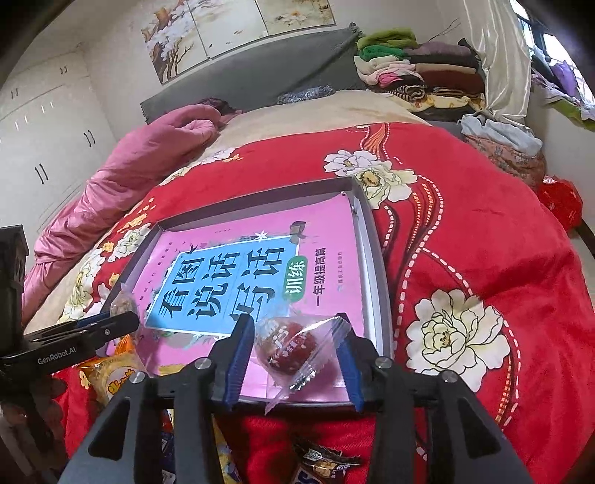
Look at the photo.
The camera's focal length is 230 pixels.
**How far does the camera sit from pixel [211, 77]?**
Approximately 144.4cm.

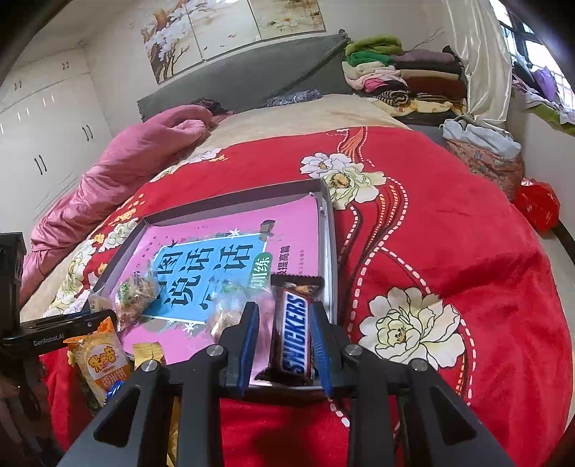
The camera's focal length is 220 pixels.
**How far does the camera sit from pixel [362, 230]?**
Approximately 20.5cm.

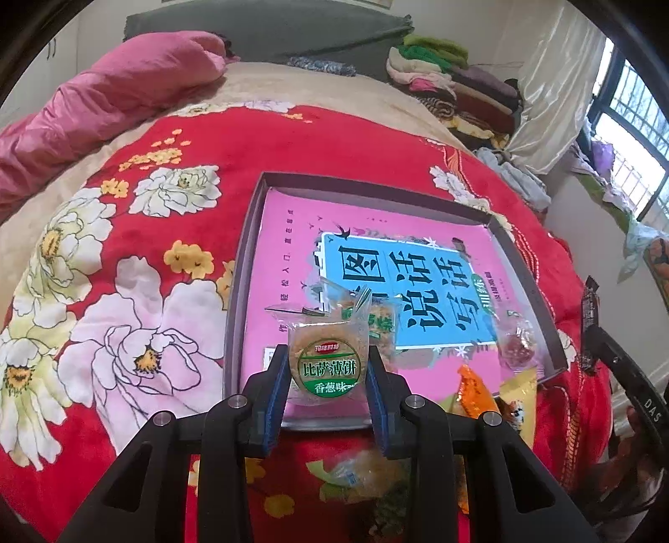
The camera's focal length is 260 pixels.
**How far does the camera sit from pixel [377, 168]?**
Approximately 34.9cm.

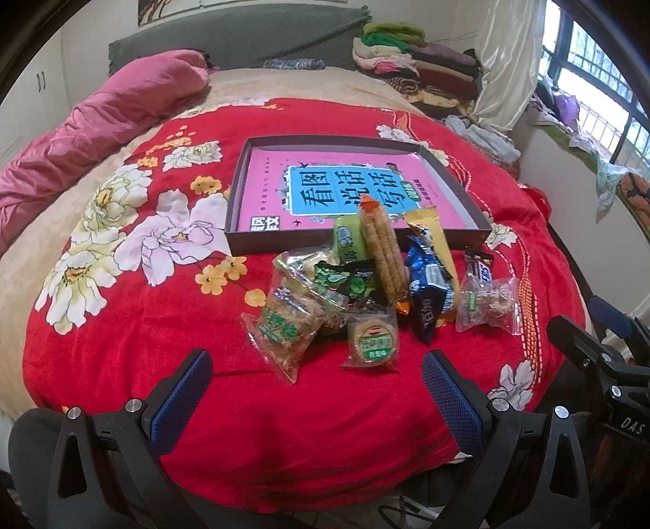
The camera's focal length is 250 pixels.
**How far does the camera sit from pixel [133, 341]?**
Approximately 17.6cm.

